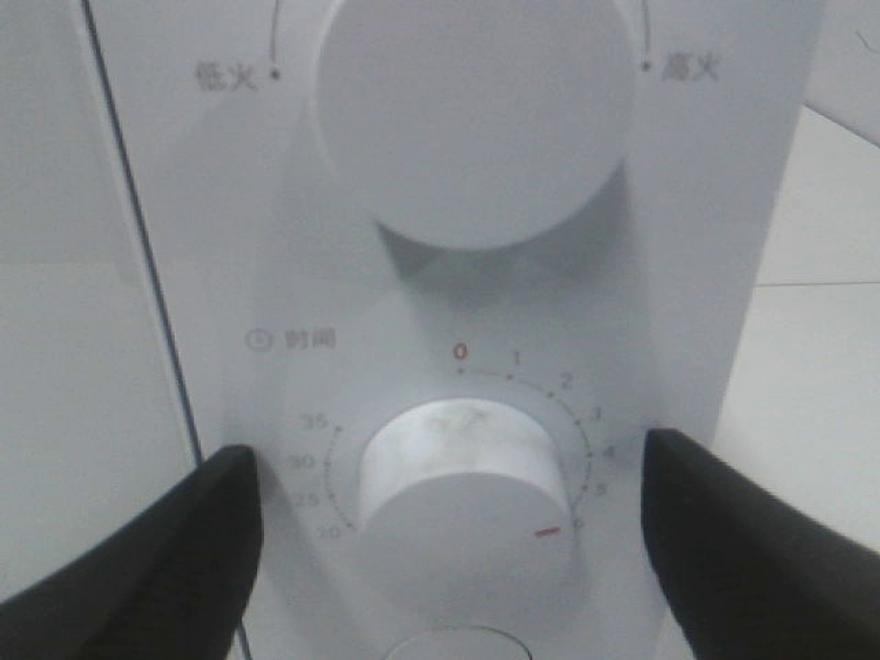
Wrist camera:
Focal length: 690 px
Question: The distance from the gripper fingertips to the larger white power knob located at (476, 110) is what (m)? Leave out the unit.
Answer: 0.073

